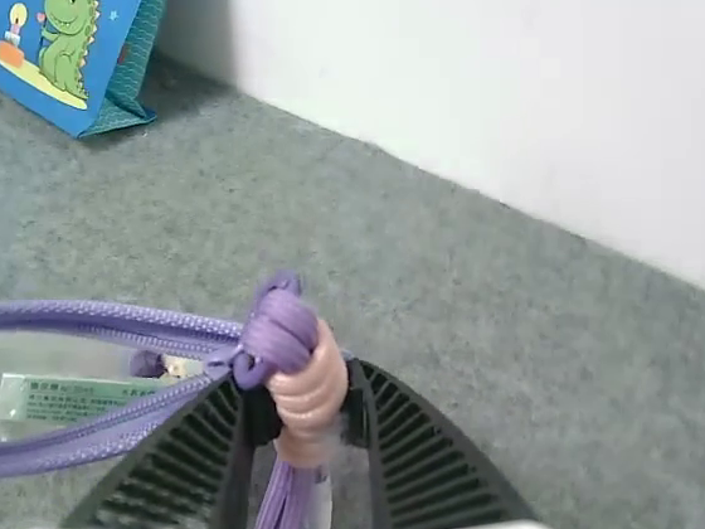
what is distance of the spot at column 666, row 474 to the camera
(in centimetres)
Approximately 31.8cm.

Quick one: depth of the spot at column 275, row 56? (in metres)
Around 0.537m.

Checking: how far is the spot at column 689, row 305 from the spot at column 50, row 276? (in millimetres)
Somewhere around 451mm.

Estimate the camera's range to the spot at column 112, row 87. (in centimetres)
Somewhere near 50.0cm.

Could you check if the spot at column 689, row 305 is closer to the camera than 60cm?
Yep.

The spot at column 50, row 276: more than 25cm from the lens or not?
Yep.

